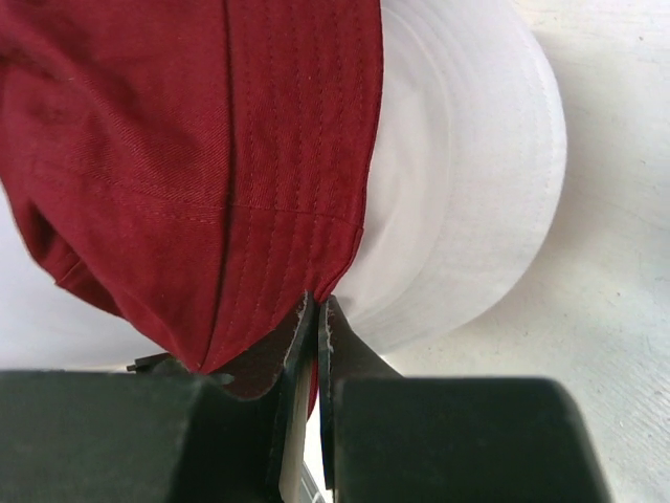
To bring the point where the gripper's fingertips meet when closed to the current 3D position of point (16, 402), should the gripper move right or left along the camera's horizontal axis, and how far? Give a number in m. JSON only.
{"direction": "left", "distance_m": 0.019}

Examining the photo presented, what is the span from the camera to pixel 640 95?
0.213 meters

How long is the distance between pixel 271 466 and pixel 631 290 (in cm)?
22.5

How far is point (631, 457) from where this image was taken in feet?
0.693

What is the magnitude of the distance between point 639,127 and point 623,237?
0.058 metres

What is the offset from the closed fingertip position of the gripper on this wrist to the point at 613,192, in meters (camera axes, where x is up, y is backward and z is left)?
(0.052, -0.072, -0.159)

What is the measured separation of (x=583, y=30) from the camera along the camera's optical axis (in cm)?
23.7

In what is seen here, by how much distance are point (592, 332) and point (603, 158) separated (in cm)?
9.7

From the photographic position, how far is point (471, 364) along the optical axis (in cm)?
29.2

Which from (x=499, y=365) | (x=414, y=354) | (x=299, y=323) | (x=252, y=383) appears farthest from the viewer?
(x=414, y=354)

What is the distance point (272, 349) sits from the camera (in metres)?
0.092

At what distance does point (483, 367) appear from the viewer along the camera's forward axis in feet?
0.934

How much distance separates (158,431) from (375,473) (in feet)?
0.053

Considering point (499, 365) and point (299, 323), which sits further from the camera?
point (499, 365)

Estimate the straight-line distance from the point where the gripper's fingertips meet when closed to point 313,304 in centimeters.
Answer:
1.8

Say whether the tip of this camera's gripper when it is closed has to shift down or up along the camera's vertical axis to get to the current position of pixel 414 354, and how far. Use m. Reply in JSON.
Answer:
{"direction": "down", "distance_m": 0.063}

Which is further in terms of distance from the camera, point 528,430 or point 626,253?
point 626,253

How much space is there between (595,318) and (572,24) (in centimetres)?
17.4

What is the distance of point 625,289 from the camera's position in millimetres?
216

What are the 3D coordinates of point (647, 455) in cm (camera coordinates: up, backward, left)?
(-10.0, -20.6, -15.8)

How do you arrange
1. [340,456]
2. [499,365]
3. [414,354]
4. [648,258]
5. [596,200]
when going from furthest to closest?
[414,354]
[499,365]
[596,200]
[648,258]
[340,456]

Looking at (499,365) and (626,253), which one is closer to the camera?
(626,253)

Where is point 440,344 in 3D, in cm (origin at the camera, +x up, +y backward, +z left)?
(-6.7, -31.6, -8.1)

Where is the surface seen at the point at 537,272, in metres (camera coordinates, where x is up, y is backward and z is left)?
(-0.010, -0.255, -0.126)

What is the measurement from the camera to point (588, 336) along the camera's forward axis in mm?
230

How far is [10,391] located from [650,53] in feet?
0.932

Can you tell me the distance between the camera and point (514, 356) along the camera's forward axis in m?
0.266
